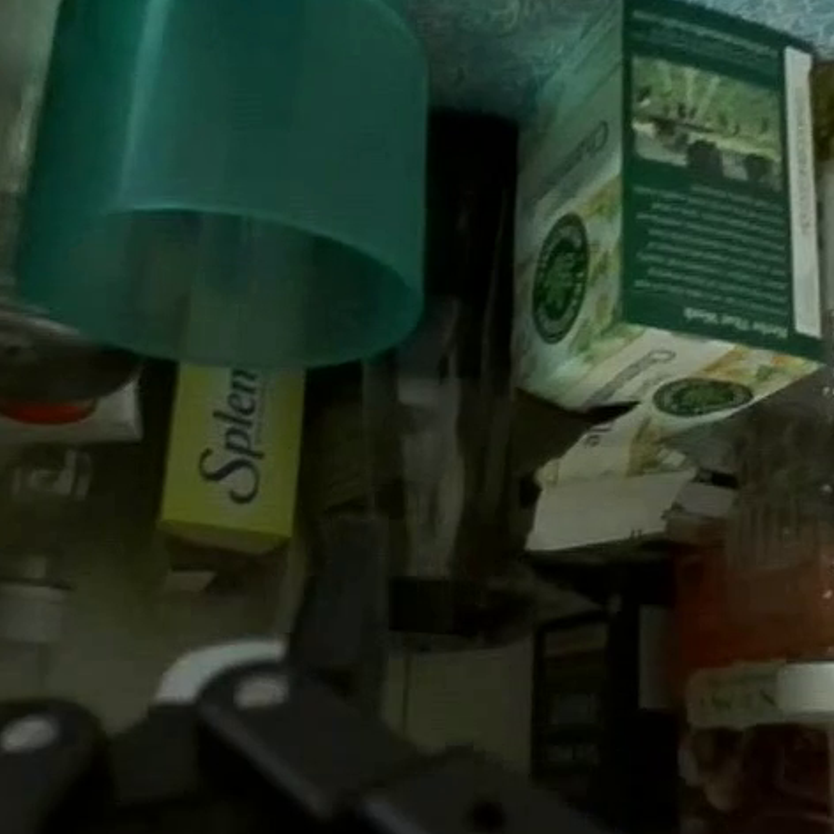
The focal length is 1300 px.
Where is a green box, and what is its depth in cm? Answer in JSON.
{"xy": [720, 174], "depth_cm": 38.6}
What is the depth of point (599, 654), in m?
0.566
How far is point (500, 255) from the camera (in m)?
0.446
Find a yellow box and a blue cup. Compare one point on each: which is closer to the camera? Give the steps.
Yellow box: at (234, 449), depth ~ 47.1 cm
Blue cup: at (227, 156), depth ~ 24.8 cm
Compare the depths: 24.8 < 47.1
Answer: blue cup
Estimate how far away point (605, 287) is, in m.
0.374
